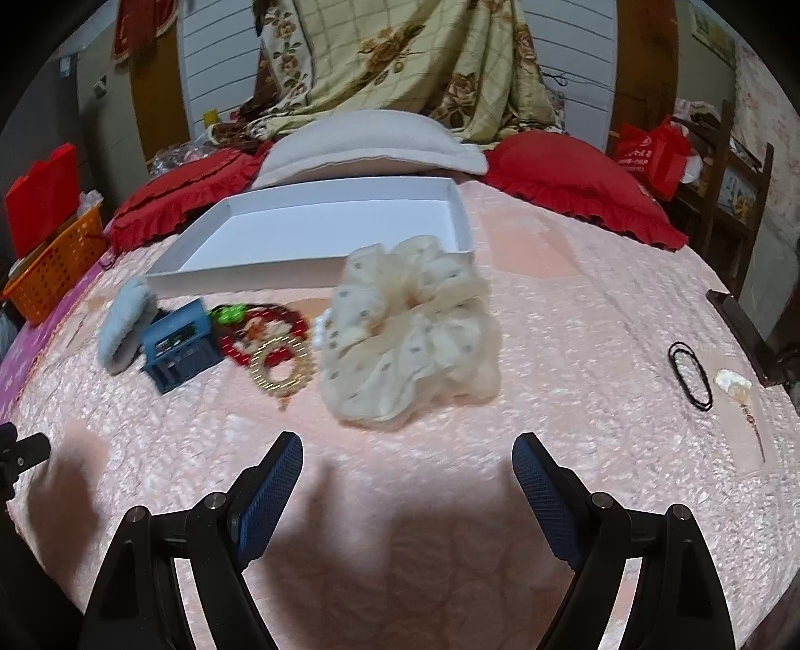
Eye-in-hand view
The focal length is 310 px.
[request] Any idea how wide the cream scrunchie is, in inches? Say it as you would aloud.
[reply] Four inches.
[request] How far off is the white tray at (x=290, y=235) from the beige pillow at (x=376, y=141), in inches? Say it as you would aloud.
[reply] Nine inches.
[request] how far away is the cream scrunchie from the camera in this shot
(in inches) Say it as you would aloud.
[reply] Six inches.
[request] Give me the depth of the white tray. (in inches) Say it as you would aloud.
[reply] Thirteen inches.
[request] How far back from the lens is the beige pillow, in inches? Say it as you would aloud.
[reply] Fifteen inches.
